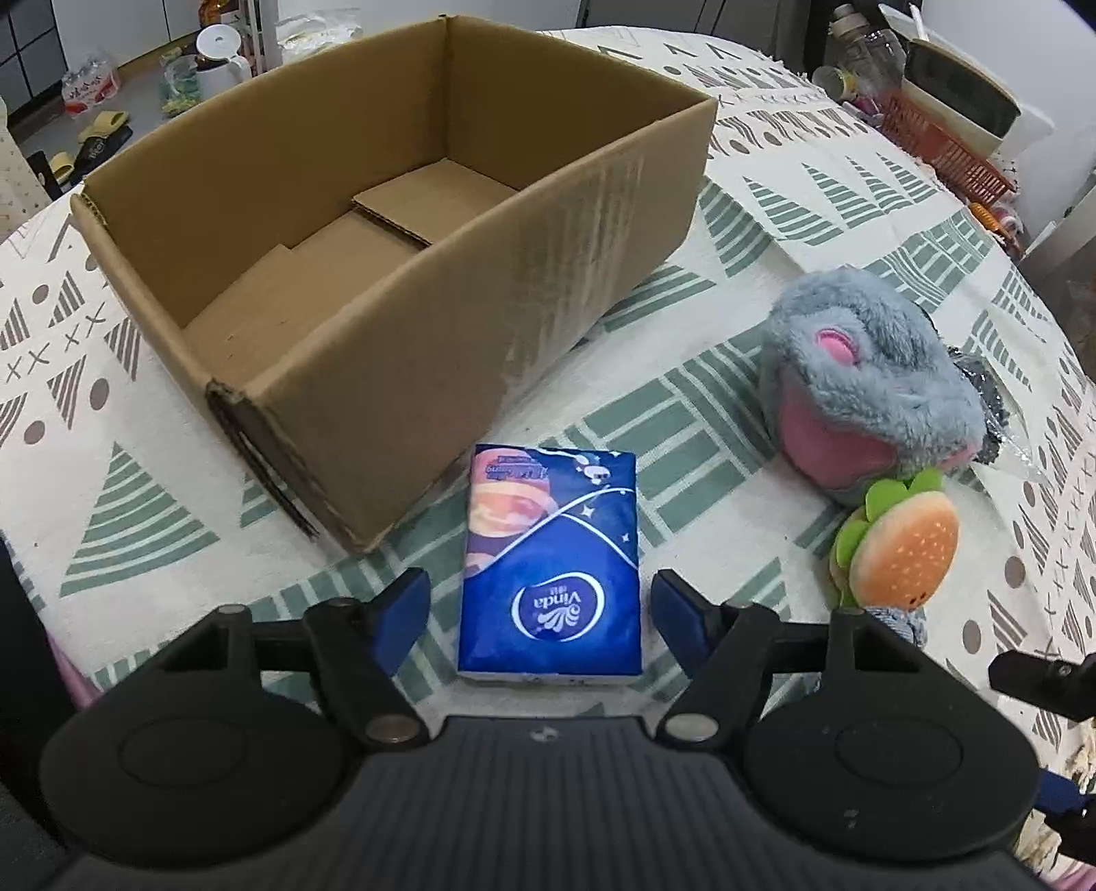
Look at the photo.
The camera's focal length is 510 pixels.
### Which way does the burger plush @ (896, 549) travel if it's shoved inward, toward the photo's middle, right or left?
left

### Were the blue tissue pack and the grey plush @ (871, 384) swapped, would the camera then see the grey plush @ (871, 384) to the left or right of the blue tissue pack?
left

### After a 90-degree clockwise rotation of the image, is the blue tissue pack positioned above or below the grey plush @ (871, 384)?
above

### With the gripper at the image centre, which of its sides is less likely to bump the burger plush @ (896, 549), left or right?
left

